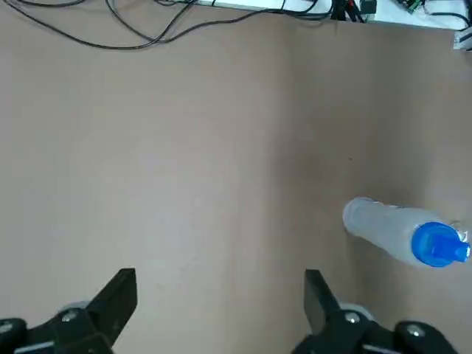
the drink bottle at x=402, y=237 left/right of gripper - Right
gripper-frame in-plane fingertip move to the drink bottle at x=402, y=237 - Right 254 mm, then down 69 mm
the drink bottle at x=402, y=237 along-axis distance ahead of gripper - 272 mm
